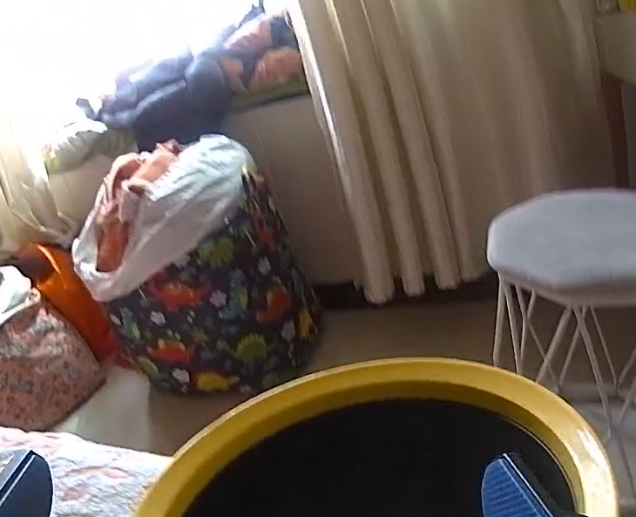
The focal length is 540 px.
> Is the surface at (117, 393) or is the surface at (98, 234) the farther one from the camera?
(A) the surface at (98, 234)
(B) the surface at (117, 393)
B
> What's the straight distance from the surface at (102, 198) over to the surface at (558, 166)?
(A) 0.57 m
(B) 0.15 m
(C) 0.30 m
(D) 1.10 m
D
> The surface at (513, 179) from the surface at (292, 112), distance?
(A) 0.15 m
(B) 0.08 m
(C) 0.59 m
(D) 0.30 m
C
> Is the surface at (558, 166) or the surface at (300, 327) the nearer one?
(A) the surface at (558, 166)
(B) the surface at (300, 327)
A
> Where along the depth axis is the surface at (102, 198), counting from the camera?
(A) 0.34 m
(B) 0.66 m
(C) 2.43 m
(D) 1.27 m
D
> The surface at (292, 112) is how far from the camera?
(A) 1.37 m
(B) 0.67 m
A
